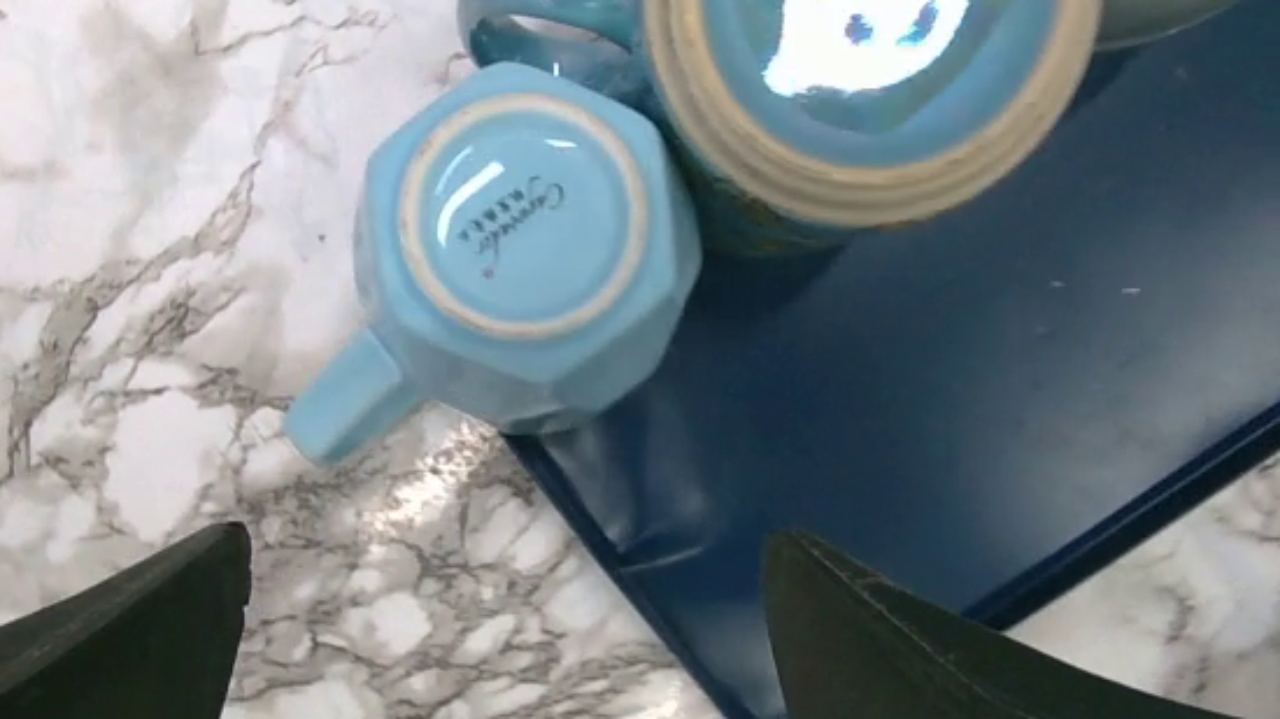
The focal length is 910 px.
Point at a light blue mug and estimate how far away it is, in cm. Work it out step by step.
Position in the image: (527, 245)
Endpoints: (355, 242), (666, 346)
Apparent span = √((666 − 355)² + (346 − 242)²) = 328 px
Physical span ≈ 6.6 cm
Depth = focal length × physical span ÷ apparent span = 910 × 6.6 ÷ 328 = 18.3 cm
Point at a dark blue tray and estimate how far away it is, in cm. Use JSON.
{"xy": [983, 396], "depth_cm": 28.1}
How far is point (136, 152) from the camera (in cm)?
30.1
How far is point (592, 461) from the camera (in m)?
0.30
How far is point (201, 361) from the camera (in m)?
0.31
